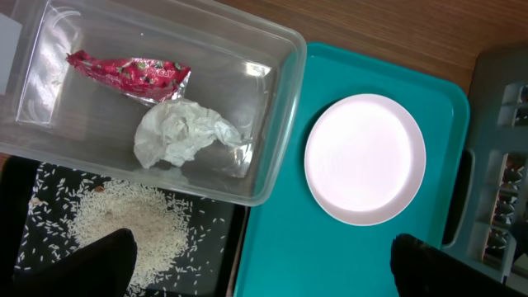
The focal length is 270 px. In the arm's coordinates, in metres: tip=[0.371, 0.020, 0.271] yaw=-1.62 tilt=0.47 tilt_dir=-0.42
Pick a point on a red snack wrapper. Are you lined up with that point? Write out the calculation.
Red snack wrapper: at (151, 79)
Going straight down, the gripper lands at: (227, 170)
Offset right in the image ≈ -0.096 m
Offset up in the image ≈ 0.113 m
Image right, in the arm's axes = (cos(yaw), sin(yaw)) = (cos(-1.62), sin(-1.62)) = (-0.049, -0.999)
Image up, in the arm's axes = (-sin(yaw), cos(yaw)) = (0.999, -0.049)
Move = offset right × image right + offset up × image up = -0.096 × (-0.049, -0.999) + 0.113 × (0.999, -0.049) = (0.118, 0.090) m
New position = tip + move = (0.371, 0.020) + (0.118, 0.090) = (0.489, 0.110) m
Distance to move = √(0.118² + 0.090²) = 0.148 m
Lined up (within 0.02 m)? 0.148 ≥ 0.02, so no
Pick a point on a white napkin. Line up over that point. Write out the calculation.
White napkin: at (182, 126)
Going straight down, the gripper lands at: (227, 170)
Offset right in the image ≈ -0.057 m
Offset up in the image ≈ 0.056 m
Image right, in the arm's axes = (cos(yaw), sin(yaw)) = (cos(-1.62), sin(-1.62)) = (-0.049, -0.999)
Image up, in the arm's axes = (-sin(yaw), cos(yaw)) = (0.999, -0.049)
Move = offset right × image right + offset up × image up = -0.057 × (-0.049, -0.999) + 0.056 × (0.999, -0.049) = (0.059, 0.054) m
New position = tip + move = (0.371, 0.020) + (0.059, 0.054) = (0.430, 0.074) m
Distance to move = √(0.059² + 0.054²) = 0.080 m
Lined up already (within 0.02 m)? 0.080 ≥ 0.02, so no
